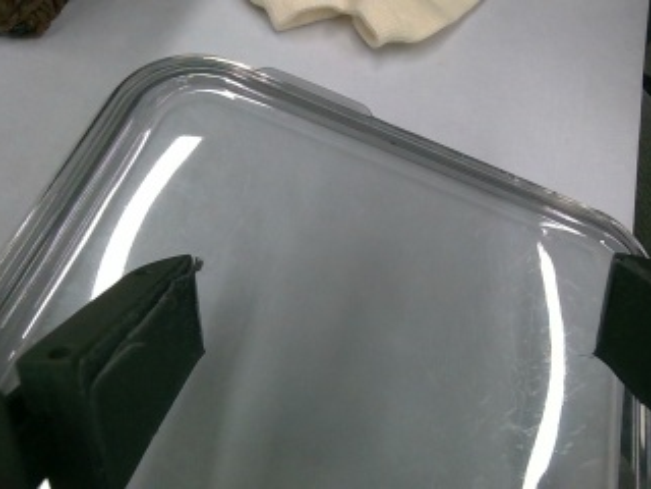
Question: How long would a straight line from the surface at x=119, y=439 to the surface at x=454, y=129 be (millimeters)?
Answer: It comes to 151 mm.

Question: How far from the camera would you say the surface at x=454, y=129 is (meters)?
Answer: About 0.170 m from the camera.

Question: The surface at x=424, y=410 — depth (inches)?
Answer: I'd say 5.1 in.

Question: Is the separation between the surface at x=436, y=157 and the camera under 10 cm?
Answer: no

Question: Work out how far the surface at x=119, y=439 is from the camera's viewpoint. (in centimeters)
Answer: Somewhere near 6.6 cm.

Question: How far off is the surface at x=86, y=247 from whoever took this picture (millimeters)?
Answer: The depth is 126 mm.

